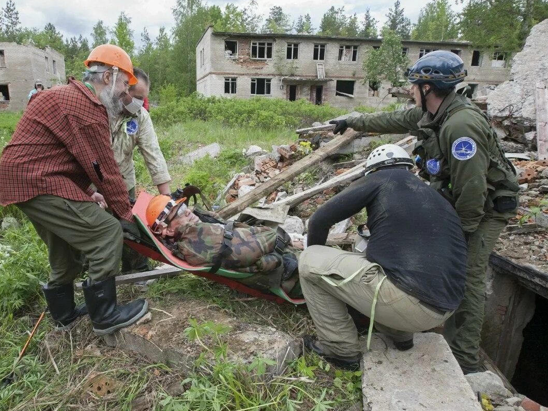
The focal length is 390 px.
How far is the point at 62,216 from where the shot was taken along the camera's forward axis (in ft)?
8.31

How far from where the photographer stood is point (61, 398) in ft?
8.11

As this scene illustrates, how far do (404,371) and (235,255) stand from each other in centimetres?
138

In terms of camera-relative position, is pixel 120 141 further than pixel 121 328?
Yes

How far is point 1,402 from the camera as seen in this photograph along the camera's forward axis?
7.96 ft

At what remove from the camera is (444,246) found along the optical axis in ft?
7.82

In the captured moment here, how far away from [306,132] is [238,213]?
9.14 ft

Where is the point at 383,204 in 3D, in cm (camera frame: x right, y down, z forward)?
(68, -1, 243)

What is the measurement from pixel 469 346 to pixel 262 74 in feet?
82.4

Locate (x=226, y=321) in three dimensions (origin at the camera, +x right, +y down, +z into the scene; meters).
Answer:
(-0.36, 0.86, 2.86)

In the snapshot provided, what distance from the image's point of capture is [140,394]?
2.47 m

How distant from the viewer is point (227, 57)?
25.2 metres

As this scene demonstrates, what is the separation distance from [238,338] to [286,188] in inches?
160

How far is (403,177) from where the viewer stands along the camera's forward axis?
2.45 meters

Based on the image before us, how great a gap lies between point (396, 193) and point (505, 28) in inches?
960

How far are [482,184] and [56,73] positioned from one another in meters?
39.4

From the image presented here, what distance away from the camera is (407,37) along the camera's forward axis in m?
53.7

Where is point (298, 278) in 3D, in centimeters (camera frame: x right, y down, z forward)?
(19, 58, 306)

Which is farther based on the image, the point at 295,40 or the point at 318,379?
the point at 295,40

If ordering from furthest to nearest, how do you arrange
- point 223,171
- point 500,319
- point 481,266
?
point 223,171
point 500,319
point 481,266

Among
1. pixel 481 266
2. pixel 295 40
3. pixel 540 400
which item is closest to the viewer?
pixel 481 266

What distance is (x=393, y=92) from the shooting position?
7.25 meters

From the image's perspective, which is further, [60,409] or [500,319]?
[500,319]
